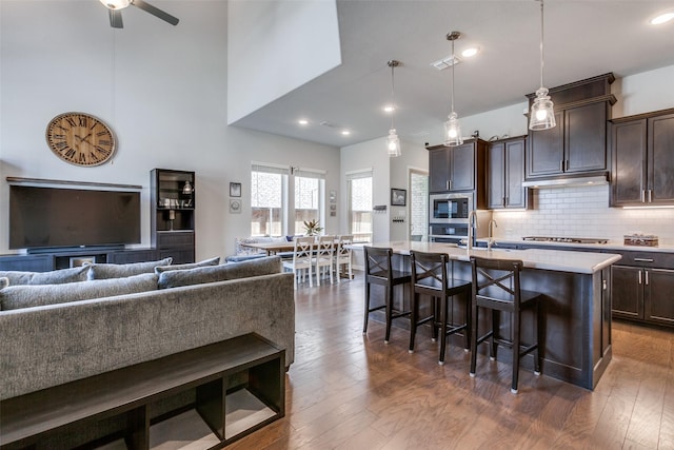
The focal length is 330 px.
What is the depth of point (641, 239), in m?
3.64
